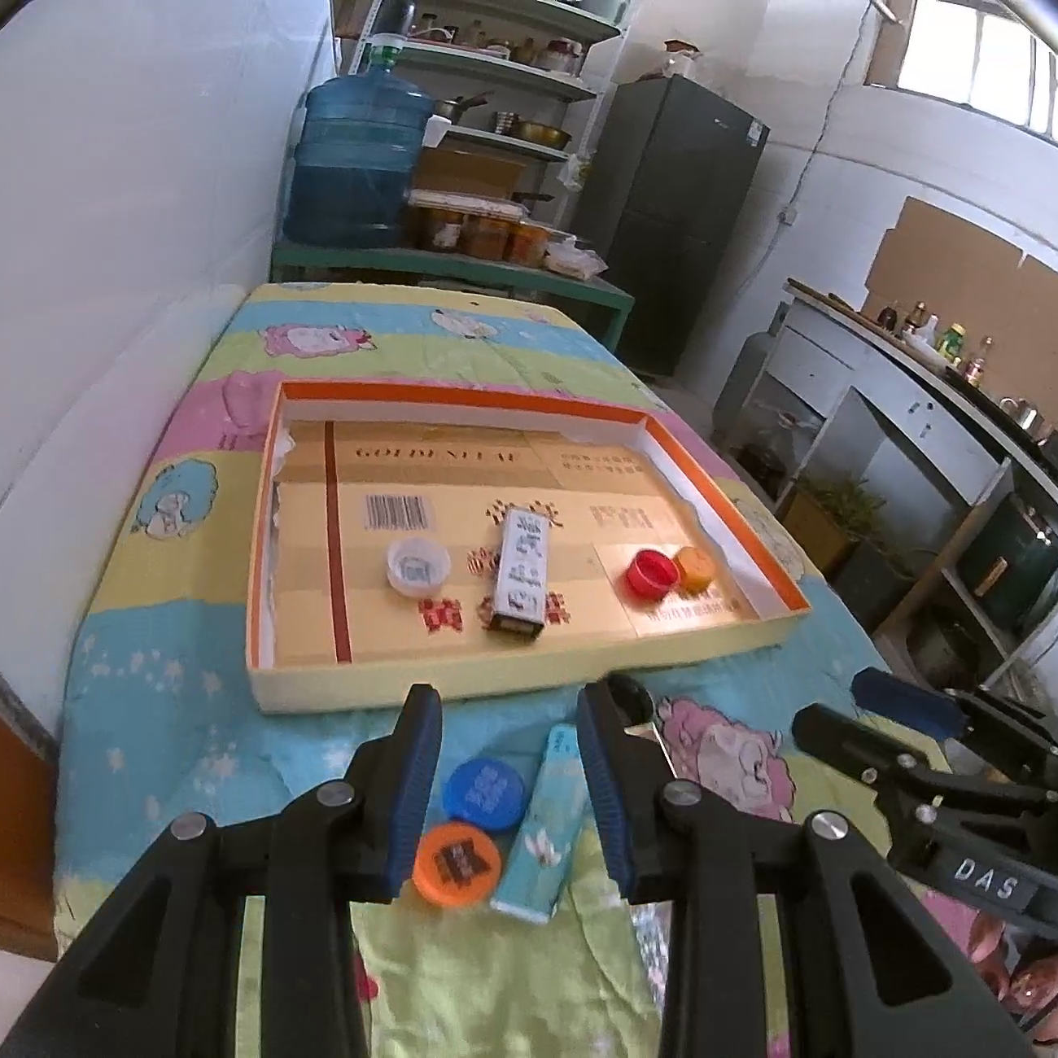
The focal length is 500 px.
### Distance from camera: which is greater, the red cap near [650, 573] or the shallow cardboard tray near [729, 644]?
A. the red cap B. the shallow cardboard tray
A. the red cap

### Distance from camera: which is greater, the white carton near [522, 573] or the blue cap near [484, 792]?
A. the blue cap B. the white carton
B. the white carton

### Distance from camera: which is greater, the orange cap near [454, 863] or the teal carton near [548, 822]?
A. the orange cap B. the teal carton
B. the teal carton

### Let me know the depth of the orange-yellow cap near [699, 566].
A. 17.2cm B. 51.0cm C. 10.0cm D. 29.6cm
D. 29.6cm

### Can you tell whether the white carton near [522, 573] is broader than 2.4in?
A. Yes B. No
B. No

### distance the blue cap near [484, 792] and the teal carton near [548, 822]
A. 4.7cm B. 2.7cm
B. 2.7cm

